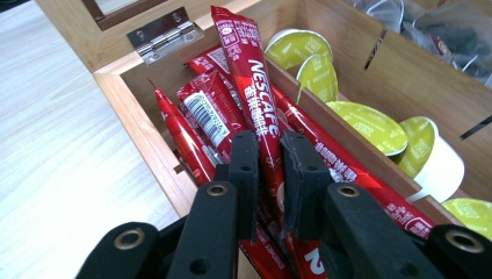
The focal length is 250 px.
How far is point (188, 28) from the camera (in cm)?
15.6
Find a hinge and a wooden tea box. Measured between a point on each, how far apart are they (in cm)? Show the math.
Hinge: pixel (171, 31), depth: about 15.3 cm
Wooden tea box: pixel (397, 79), depth: about 15.7 cm
Gap across the image: about 14.4 cm
Depth gap = 15.7 - 15.3 = 0.4 cm
Distance = sqrt(gap across the image^2 + depth gap^2) = sqrt(14.4^2 + 0.4^2) = 14.4 cm
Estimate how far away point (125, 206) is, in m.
0.178
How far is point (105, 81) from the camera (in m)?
0.135
